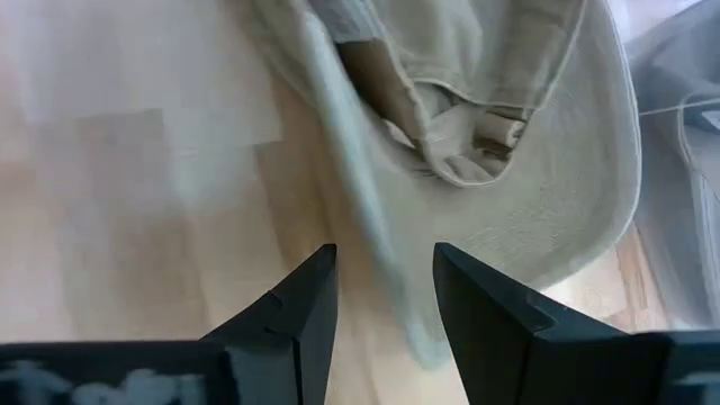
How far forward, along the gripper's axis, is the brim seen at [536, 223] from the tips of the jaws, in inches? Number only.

2.4

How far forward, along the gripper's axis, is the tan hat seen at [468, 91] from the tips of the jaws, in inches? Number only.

2.9

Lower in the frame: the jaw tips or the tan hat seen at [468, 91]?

the jaw tips

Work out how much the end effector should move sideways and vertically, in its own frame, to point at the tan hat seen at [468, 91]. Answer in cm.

3.8 to the right, then 4.5 up

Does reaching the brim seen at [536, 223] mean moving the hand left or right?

right

